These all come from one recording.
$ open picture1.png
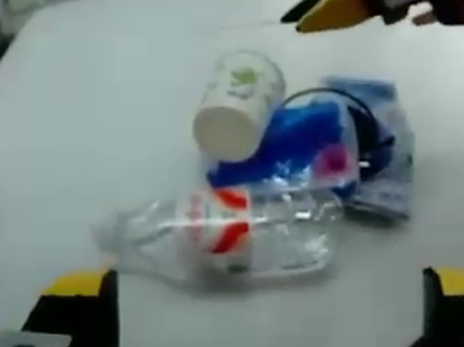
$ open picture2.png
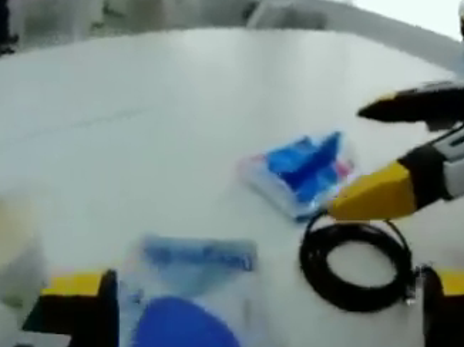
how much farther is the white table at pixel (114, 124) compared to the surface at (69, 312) ~35.0 centimetres
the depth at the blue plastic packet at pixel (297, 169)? ~33.4 centimetres
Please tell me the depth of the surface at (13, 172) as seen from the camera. ~30.7 centimetres
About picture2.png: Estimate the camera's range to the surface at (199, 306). ~20.5 centimetres
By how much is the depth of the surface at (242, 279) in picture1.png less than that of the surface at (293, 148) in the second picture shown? 18.9 centimetres
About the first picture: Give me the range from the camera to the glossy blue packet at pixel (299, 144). ~24.6 centimetres
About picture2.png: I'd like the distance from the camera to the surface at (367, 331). ~19.8 centimetres
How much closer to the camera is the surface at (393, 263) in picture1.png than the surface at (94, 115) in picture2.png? 23.2 centimetres
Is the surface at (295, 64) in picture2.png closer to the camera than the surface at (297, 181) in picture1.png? no
